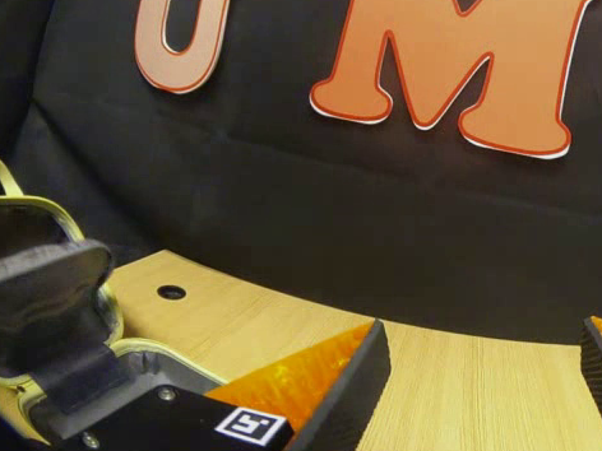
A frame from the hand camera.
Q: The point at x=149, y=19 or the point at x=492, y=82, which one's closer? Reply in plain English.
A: Should be the point at x=492, y=82.
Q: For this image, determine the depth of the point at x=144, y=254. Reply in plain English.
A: 93 centimetres or so.
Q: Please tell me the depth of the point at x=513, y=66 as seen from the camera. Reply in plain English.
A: I'd say 44 centimetres.
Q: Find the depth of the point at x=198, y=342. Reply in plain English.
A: About 64 centimetres.
